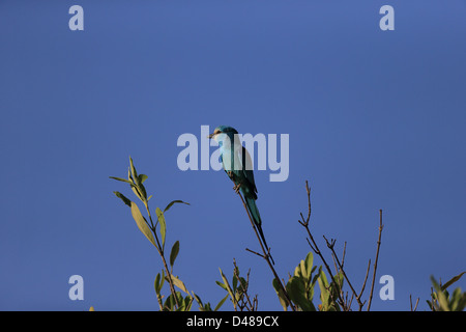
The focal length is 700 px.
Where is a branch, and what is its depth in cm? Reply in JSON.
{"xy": [315, 244], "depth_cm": 159.6}
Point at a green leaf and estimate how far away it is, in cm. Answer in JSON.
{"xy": [142, 223], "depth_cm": 164.7}
